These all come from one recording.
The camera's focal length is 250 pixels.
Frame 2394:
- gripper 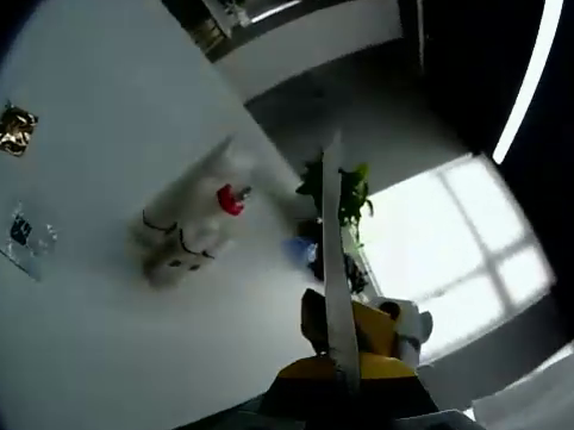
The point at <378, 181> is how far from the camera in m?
Around 2.49 meters.
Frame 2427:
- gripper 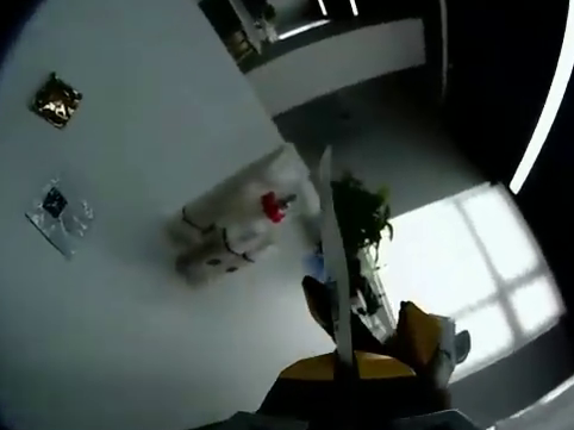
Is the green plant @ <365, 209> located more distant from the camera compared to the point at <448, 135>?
No.
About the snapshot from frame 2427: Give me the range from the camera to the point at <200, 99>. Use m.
Around 0.52 meters.
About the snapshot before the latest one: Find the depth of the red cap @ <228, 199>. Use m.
Around 0.30 meters.
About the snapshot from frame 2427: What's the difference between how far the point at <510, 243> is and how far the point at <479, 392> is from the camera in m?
Around 0.52 meters.
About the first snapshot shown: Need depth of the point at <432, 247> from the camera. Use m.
Around 2.10 meters.
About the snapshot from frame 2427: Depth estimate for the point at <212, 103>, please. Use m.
Around 0.59 meters.
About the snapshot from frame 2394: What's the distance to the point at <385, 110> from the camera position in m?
Around 2.73 meters.
